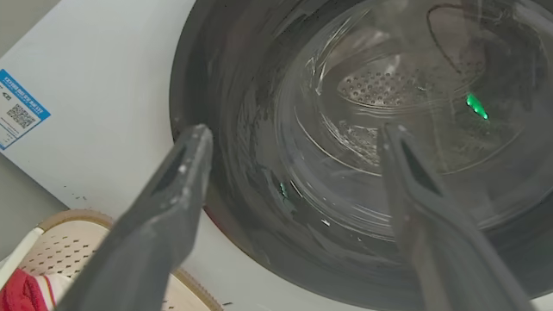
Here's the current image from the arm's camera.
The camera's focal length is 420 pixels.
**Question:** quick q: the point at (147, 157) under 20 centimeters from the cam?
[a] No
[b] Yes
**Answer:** a

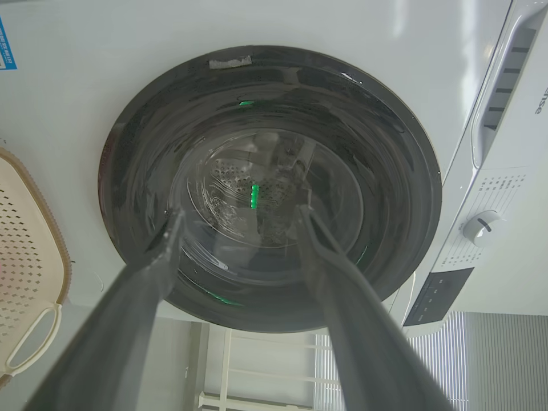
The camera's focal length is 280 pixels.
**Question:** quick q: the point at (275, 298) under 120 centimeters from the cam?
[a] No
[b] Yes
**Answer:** b

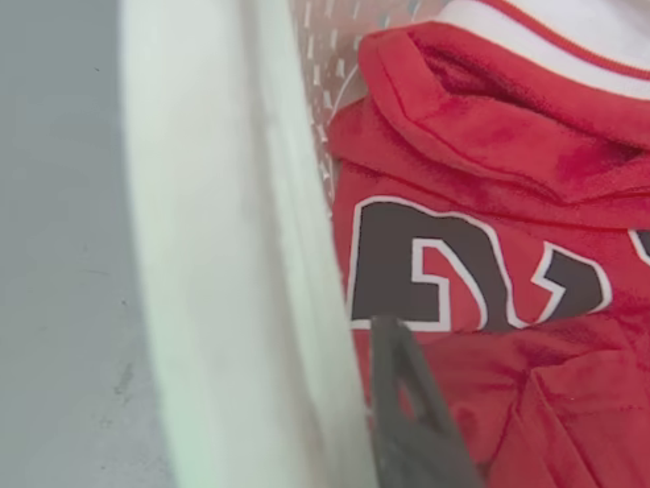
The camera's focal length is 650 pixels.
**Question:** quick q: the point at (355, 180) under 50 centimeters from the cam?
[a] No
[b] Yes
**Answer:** b

